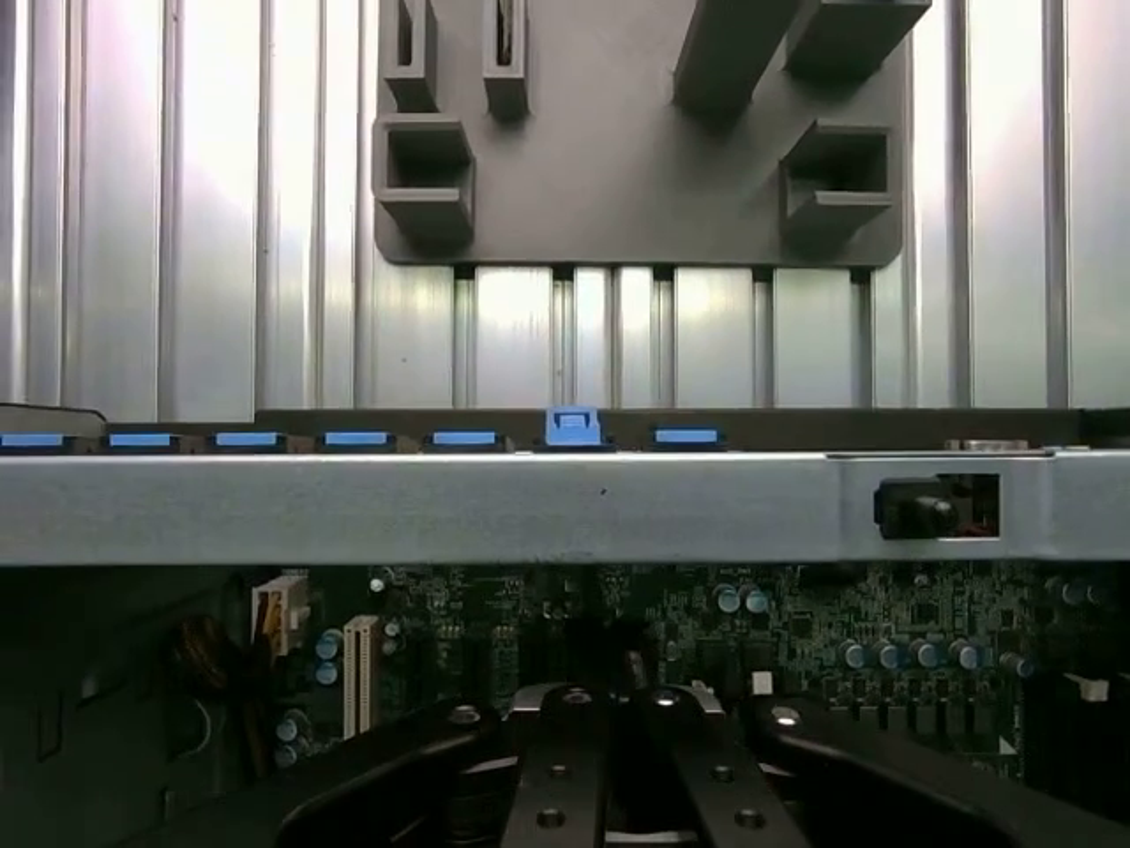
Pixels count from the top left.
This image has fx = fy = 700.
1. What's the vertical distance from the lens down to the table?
27.6 cm
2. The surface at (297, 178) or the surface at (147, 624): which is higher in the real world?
The surface at (147, 624)
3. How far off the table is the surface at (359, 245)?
0.0 cm
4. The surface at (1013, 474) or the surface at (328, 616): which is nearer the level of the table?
The surface at (328, 616)
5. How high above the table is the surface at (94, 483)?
17.0 cm
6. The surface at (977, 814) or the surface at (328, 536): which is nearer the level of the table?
The surface at (328, 536)
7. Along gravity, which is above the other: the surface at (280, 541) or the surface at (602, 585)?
The surface at (280, 541)
